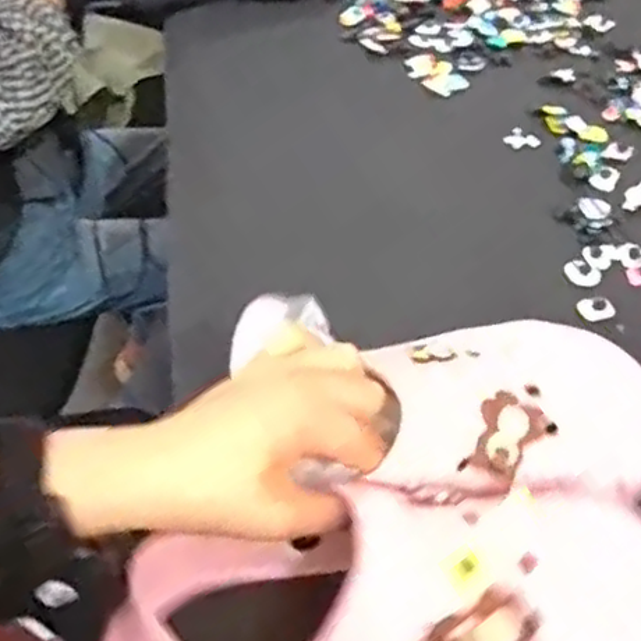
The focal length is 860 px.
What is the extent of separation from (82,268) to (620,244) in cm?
72.6

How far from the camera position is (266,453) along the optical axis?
0.380 meters

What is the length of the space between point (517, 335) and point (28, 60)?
68.7 centimetres

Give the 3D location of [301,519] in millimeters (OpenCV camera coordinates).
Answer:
(-7, 87, 388)

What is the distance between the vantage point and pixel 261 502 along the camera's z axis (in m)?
0.382

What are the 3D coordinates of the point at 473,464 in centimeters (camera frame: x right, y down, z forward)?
(7.3, 6.8, 40.4)

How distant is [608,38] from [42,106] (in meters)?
0.632

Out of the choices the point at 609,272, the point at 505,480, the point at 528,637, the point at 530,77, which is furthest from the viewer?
the point at 530,77

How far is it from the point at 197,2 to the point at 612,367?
733 mm

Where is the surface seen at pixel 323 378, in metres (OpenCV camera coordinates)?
(0.003, 0.026, 0.402)

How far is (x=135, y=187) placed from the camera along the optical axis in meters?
1.342

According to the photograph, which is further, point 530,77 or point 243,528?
point 530,77

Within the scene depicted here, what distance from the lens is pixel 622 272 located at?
663 mm

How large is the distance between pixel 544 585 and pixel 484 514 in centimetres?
4.1

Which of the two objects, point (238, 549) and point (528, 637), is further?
point (238, 549)

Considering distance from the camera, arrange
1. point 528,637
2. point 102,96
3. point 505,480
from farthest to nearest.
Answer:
point 102,96 → point 505,480 → point 528,637

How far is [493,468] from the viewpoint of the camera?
1.308ft

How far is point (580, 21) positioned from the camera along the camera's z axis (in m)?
0.958

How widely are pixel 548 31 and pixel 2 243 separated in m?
0.706

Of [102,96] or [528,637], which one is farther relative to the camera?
[102,96]

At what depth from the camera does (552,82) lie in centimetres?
87.2

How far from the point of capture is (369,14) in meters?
0.974

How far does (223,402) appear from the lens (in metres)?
0.404
